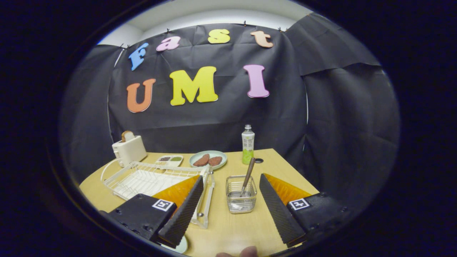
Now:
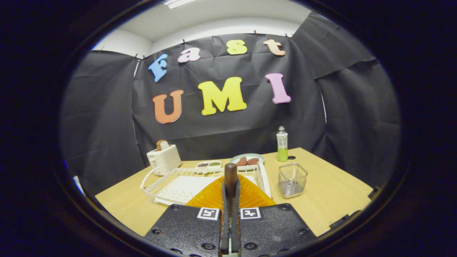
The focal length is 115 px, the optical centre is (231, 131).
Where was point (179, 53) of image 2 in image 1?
[159, 41]
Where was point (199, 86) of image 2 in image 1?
[171, 75]
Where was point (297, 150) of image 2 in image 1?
[267, 152]
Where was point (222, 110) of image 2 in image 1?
[191, 100]
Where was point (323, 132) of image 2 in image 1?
[302, 134]
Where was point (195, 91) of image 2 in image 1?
[166, 80]
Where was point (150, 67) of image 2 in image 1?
[130, 56]
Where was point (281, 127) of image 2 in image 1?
[248, 126]
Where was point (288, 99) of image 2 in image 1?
[266, 94]
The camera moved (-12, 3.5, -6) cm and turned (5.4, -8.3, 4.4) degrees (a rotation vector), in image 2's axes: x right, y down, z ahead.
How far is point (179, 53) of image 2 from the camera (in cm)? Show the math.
Same point in image 1: (159, 41)
Lens distortion: too large to triangulate
Estimated depth: about 77.8 cm
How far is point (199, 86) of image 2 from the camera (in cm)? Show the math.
Same point in image 1: (171, 75)
Lens distortion: too large to triangulate
Estimated depth: about 83.5 cm
